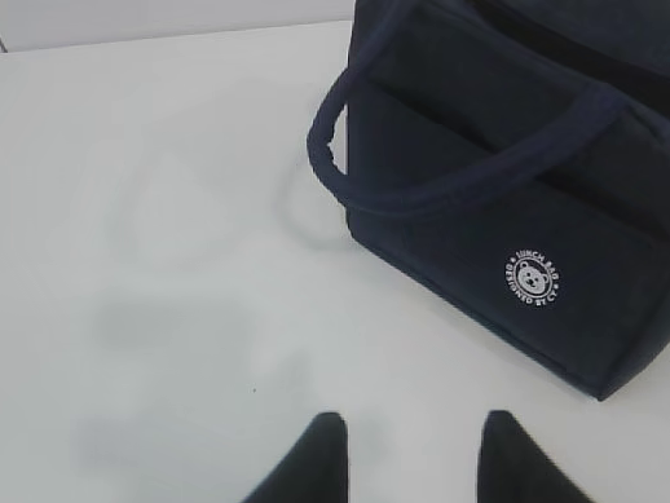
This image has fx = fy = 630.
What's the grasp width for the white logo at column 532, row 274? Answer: ~3.6 cm
